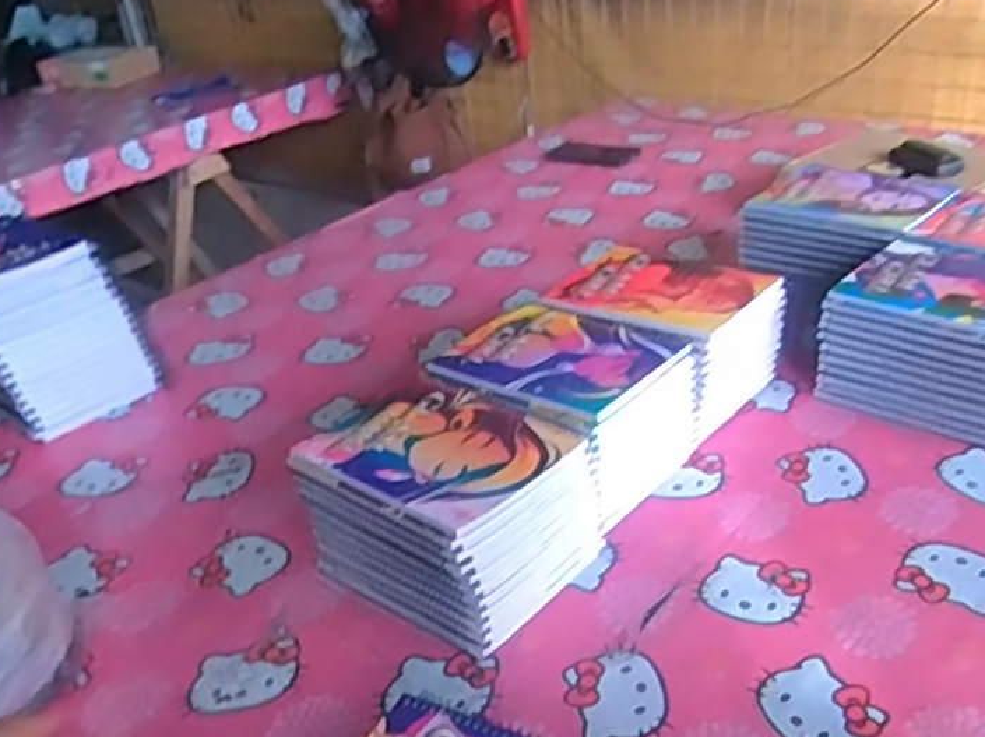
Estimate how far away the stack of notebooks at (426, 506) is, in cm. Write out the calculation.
Edge pixels: (311, 528), (602, 528)
Actual size ~ 23.8 cm
Size in pixels = 602 - 311 = 291 px
Focal length ~ 940 px
Depth = focal length * actual size / size in pixels = 940 * 23.8 / 291 = 76.9 cm
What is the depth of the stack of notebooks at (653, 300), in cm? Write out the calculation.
Edge pixels: (610, 247), (764, 388)
Actual size ~ 21.5 cm
Size in pixels = sqrt((764 - 610)**2 + (388 - 247)**2) = 209 px
Depth = focal length * actual size / size in pixels = 940 * 21.5 / 209 = 96.7 cm
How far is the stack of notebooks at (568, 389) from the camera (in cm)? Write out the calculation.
Edge pixels: (495, 316), (672, 475)
Actual size ~ 22.1 cm
Size in pixels = sqrt((672 - 495)**2 + (475 - 316)**2) = 238 px
Depth = focal length * actual size / size in pixels = 940 * 22.1 / 238 = 87.3 cm
